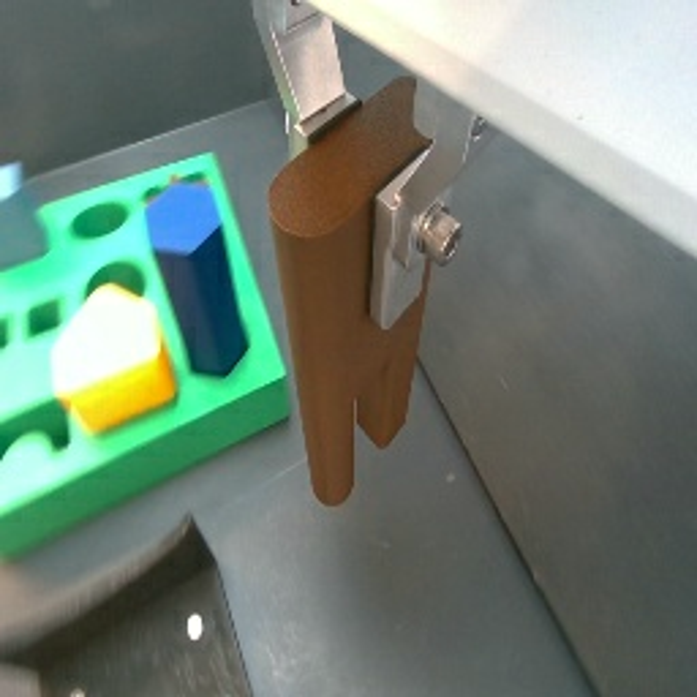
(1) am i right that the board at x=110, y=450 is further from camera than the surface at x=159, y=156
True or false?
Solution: false
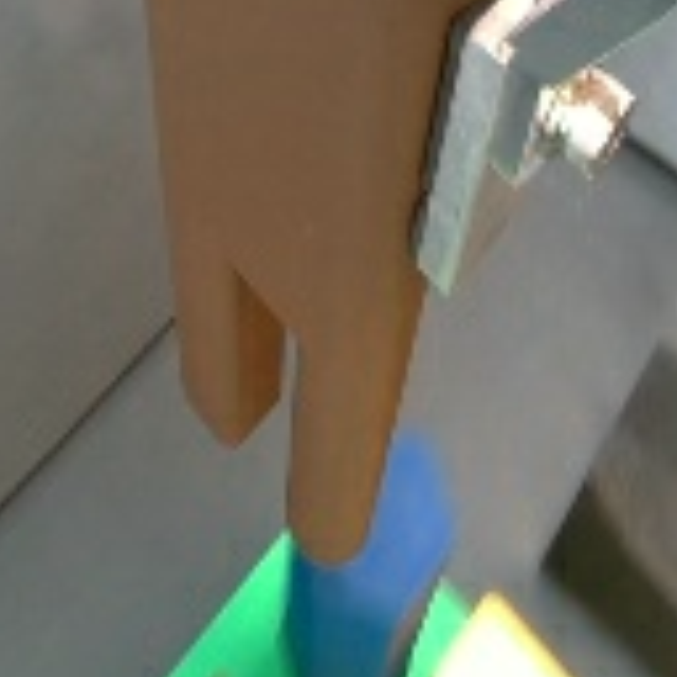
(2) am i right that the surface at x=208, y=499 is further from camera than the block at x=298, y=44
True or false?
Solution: true
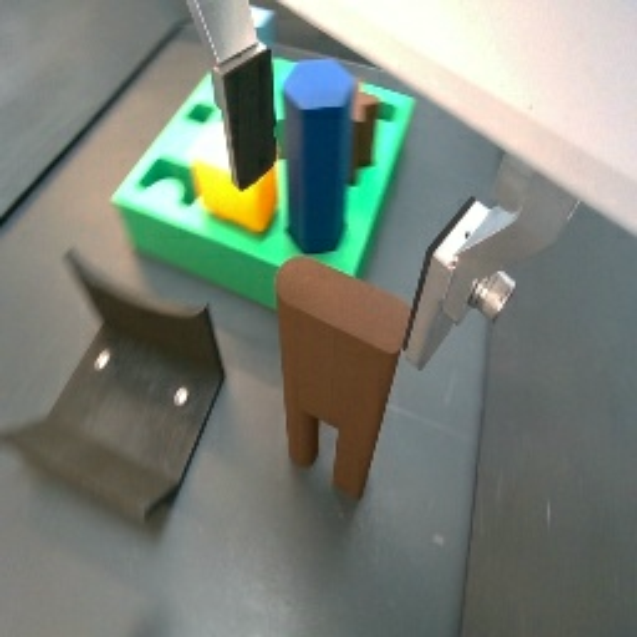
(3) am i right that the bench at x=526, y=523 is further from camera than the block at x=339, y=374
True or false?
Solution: true
